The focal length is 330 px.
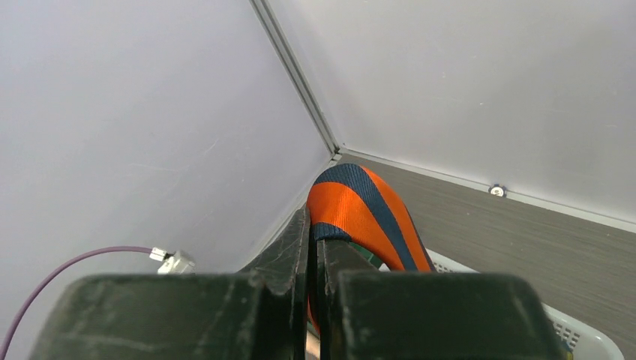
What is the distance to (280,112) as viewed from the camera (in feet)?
2.993

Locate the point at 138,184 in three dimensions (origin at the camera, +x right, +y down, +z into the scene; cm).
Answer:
(-39.1, 0.8, 69.4)

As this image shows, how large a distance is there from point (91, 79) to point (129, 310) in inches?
27.92

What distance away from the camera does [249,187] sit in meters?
0.905

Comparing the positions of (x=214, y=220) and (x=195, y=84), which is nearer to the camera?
(x=195, y=84)

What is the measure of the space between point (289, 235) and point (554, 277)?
67.3cm

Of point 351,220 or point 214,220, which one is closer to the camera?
point 351,220

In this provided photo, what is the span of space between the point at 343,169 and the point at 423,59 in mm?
571

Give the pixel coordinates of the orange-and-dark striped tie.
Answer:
(360,217)

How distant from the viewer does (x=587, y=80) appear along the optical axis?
18.77 inches

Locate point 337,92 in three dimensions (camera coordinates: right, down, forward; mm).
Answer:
(48, -239, 875)

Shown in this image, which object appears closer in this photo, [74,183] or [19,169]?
[19,169]

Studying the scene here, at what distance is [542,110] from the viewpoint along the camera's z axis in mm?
555

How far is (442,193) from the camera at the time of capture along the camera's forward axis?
0.802 m

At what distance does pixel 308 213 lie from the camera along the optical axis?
5.25 inches

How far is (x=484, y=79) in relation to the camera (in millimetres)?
577

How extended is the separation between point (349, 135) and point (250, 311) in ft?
3.225

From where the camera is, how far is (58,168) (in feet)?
1.925
